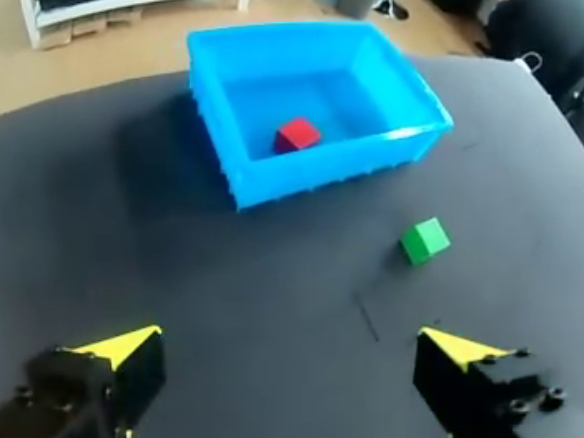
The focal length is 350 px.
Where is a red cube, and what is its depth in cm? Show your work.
Position in the image: (296, 135)
Opposite edges: (275, 146), (313, 127)
Size in pixels = √((313 − 275)² + (146 − 127)²) = 42 px
Real size ≈ 4.0 cm
Depth = focal length × real size ÷ size in pixels = 350 × 4.0 ÷ 42 = 33.3 cm
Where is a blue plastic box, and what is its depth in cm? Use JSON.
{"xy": [341, 77], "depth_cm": 41.5}
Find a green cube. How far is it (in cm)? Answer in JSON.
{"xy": [426, 238], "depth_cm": 29.5}
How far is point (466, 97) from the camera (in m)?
0.48
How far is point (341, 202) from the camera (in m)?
0.33
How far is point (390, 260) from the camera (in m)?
0.31
